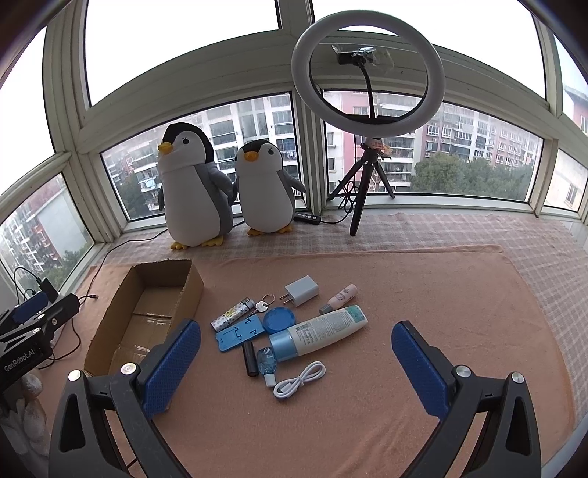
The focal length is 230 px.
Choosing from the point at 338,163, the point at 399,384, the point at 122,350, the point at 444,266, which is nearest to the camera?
the point at 399,384

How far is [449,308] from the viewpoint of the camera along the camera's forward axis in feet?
1.04

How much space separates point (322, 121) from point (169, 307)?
503 mm

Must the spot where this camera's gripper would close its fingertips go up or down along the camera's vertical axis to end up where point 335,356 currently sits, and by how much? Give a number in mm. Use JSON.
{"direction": "down", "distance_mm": 106}

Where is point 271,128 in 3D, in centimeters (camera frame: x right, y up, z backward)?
(-5.6, 30.5, -48.3)

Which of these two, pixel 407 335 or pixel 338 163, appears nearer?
pixel 407 335

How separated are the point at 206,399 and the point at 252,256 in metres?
0.30

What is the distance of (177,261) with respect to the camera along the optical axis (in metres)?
0.39

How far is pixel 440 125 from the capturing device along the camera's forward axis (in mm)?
446

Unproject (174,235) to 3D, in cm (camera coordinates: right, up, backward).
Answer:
(-30.1, 5.1, -51.2)

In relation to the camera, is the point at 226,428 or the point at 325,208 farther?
the point at 325,208

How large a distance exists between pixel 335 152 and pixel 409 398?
21.44 inches

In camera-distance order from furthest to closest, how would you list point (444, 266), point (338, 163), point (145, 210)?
point (145, 210)
point (338, 163)
point (444, 266)

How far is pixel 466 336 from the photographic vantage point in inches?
10.64

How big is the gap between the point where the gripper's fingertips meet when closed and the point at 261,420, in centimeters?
20.6

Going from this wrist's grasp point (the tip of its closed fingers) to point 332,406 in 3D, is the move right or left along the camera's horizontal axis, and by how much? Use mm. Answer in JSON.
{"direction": "right", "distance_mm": 45}

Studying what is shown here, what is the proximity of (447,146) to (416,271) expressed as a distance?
0.40 meters

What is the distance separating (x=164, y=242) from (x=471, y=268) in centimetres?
77.1

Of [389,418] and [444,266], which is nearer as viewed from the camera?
[389,418]

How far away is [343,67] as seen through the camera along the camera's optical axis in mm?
323

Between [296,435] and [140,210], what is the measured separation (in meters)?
0.79

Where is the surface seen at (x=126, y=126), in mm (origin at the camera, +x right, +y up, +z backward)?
(-437, 334, -394)

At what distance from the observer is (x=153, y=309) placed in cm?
37.8

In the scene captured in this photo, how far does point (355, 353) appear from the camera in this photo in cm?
29.3

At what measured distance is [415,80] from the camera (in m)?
0.33

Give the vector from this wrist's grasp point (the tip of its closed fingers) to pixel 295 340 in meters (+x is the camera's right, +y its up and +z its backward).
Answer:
(-0.001, -0.077, -0.161)

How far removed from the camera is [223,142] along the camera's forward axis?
0.51 metres
